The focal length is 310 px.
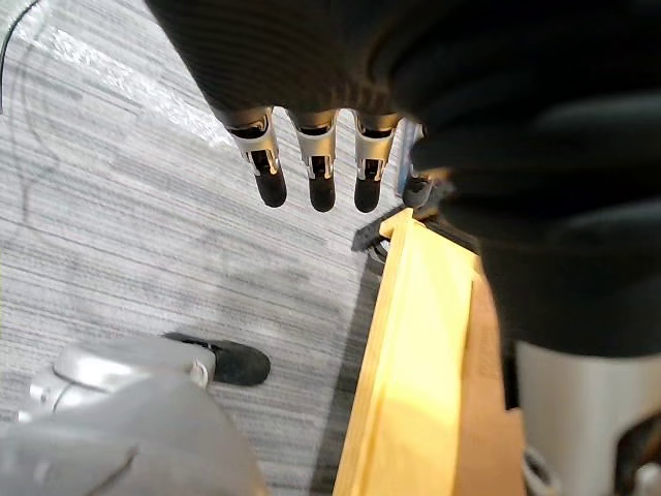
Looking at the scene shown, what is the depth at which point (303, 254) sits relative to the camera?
0.611 meters

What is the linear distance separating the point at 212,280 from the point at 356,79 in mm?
515

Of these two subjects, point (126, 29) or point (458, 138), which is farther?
point (126, 29)

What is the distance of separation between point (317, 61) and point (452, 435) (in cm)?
50.2

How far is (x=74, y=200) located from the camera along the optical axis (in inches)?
18.65

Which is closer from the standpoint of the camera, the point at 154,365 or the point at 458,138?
the point at 458,138

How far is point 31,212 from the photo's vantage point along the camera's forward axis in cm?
44.9

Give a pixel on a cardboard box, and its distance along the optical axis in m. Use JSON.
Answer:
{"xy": [490, 413], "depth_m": 0.416}

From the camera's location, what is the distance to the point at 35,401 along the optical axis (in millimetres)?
209

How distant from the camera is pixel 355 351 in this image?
621 millimetres

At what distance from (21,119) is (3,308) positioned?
11.09 inches

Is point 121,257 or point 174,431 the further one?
point 121,257

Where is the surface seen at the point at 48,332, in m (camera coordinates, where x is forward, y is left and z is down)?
(0.431, 0.406, 0.105)

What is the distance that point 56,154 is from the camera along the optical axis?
475 mm

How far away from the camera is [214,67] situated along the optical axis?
0.074 meters

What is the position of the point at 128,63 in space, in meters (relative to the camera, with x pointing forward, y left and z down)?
(0.553, 0.376, -0.343)

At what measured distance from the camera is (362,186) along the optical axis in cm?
17.1

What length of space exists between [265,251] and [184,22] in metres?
0.532
